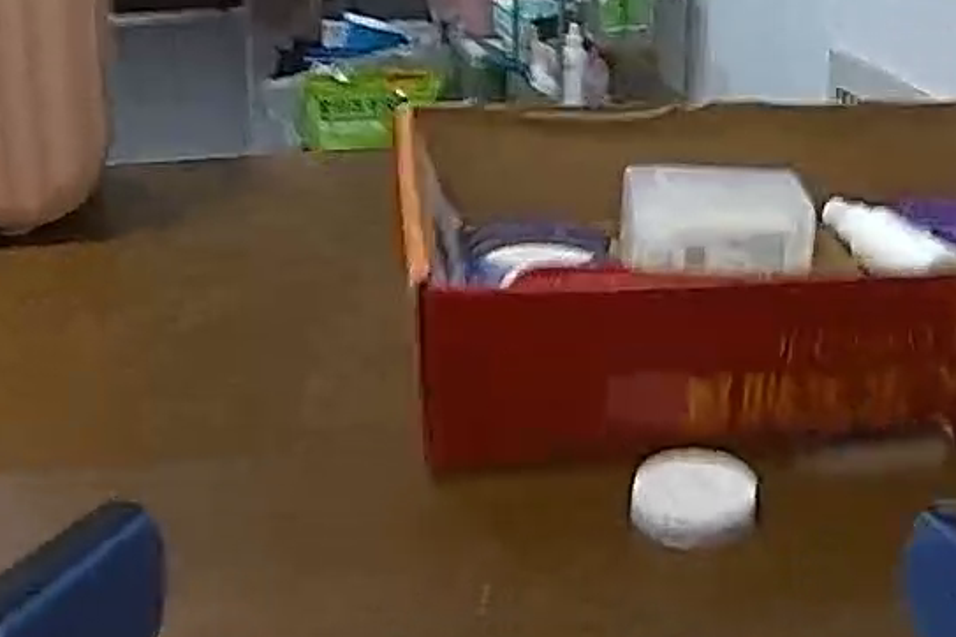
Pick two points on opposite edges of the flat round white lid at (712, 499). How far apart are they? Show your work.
True span ~ 4.3 cm
Endpoints: (629, 499), (759, 499)
Apparent span = 759 - 629 = 130 px
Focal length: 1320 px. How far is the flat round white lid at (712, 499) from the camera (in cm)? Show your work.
Depth = focal length * true span / apparent span = 1320 * 4.3 / 130 = 43.7 cm
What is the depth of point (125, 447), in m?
0.455
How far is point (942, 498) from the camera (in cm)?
43.1
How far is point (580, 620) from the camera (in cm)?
37.0
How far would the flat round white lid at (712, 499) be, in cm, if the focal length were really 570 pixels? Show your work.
Depth = focal length * true span / apparent span = 570 * 4.3 / 130 = 18.9 cm
